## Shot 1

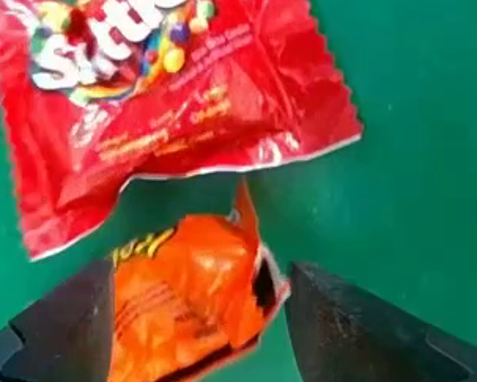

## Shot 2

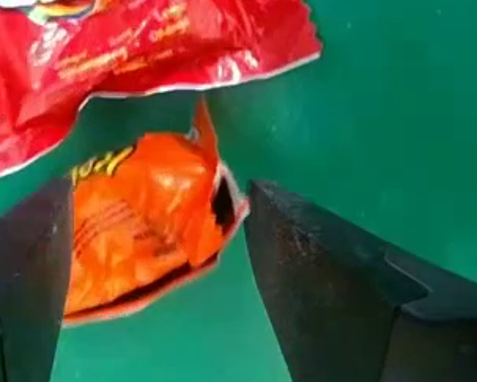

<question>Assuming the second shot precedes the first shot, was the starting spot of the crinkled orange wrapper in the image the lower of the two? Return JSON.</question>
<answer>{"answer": "no"}</answer>
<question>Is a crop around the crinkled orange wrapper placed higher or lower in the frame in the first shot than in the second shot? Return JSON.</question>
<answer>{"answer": "lower"}</answer>
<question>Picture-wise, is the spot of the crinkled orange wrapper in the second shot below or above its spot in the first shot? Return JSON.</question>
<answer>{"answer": "above"}</answer>
